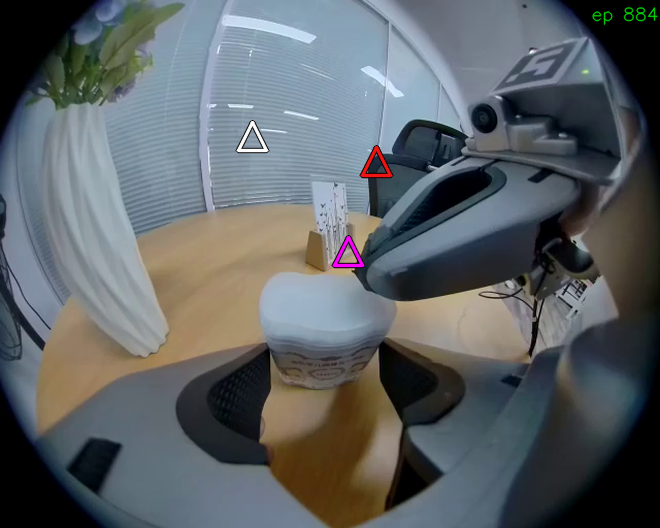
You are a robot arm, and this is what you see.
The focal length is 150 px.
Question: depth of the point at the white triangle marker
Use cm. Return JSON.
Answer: {"result_cm": 54.5}

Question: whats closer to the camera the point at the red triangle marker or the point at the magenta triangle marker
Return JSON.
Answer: {"result": "point at the magenta triangle marker"}

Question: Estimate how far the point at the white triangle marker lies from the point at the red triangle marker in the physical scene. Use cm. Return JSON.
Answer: {"result_cm": 56.9}

